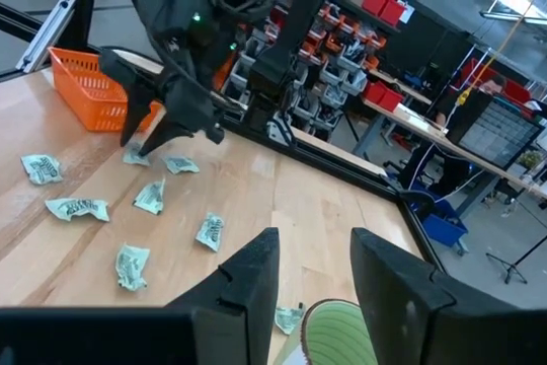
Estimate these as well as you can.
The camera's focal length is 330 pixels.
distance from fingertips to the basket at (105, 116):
43.8 cm.
